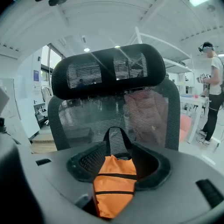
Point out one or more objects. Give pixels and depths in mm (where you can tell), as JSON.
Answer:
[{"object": "bag", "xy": [113, 183]}, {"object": "headrest", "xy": [106, 70], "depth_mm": 183}]

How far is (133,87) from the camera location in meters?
0.195

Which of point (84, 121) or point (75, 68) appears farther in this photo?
point (84, 121)

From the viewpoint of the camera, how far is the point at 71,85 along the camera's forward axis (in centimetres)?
18.5

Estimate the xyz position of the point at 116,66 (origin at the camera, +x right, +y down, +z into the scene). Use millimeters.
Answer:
(11, -141, 179)

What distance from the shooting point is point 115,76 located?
18.7 cm

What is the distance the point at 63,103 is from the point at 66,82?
0.094m

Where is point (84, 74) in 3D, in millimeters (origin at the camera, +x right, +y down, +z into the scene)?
(-87, -117, 184)

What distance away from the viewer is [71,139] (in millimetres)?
232

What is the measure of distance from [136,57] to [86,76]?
0.166 metres

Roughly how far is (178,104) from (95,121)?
1.025 ft

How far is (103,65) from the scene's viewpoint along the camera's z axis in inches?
7.17

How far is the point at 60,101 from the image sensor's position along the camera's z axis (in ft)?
0.745

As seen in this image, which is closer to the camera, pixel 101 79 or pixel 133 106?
pixel 101 79

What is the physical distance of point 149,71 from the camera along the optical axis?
6.13 inches

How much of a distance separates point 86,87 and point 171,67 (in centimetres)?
187.7

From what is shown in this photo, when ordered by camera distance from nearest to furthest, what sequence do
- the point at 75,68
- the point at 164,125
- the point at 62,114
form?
the point at 75,68, the point at 164,125, the point at 62,114

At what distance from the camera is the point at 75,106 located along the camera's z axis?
0.234 m
